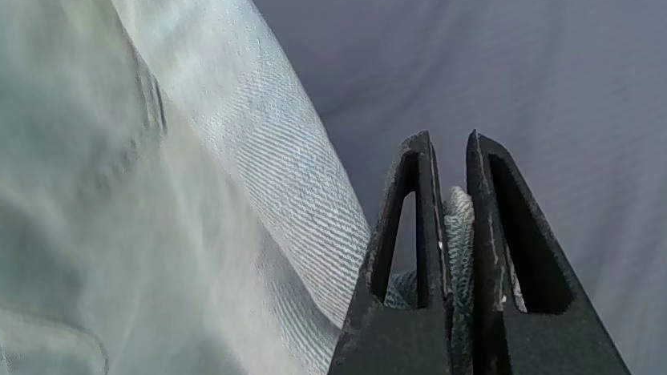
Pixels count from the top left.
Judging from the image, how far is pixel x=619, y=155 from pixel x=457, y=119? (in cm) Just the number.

10.9

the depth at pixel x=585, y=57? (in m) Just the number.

0.323

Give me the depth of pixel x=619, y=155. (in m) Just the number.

0.303

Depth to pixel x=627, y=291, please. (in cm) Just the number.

28.8

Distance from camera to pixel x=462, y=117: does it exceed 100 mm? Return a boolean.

true

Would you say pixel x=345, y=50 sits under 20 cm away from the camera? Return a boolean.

false

